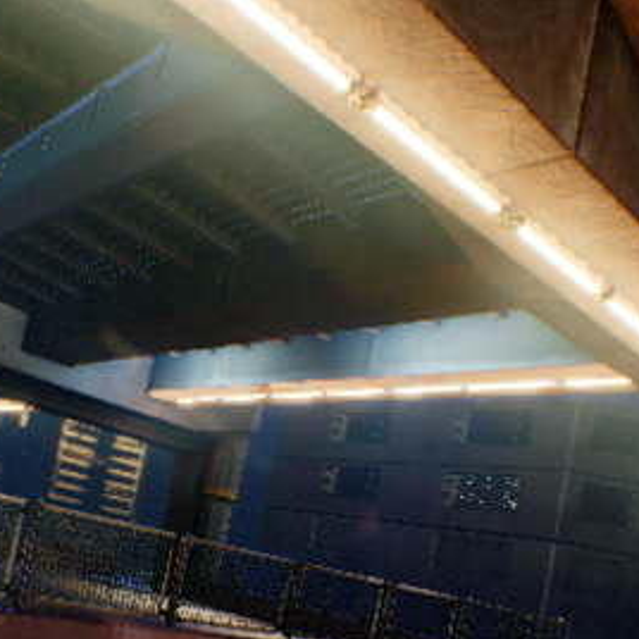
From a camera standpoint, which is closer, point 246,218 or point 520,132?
point 520,132

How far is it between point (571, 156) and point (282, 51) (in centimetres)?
284

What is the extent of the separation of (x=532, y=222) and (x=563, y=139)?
1.44 meters

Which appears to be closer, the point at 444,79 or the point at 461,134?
the point at 444,79

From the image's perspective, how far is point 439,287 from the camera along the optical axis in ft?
50.0

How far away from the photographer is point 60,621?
769 cm

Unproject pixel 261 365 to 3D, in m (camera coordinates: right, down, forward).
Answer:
(-1.99, 1.59, 24.98)

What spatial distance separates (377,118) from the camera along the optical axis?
7.56 m

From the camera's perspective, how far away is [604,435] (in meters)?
35.4

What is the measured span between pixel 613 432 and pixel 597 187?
29.4 metres

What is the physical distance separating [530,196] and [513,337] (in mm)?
11124

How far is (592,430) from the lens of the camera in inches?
1397

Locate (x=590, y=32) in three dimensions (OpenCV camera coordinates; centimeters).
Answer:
(228, -243, 836)

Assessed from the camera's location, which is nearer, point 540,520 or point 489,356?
point 489,356

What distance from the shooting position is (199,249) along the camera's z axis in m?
19.1

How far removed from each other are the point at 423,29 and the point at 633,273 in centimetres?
476

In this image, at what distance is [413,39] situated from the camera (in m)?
6.80

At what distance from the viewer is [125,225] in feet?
60.1

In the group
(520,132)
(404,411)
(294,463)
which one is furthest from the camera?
(294,463)

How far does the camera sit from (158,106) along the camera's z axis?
52.8 ft

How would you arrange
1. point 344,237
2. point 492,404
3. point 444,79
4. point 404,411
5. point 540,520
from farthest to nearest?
point 404,411 > point 492,404 > point 540,520 > point 344,237 > point 444,79

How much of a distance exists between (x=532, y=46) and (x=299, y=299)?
9687 millimetres

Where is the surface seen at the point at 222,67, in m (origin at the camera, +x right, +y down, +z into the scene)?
(-1.89, -4.30, 14.85)
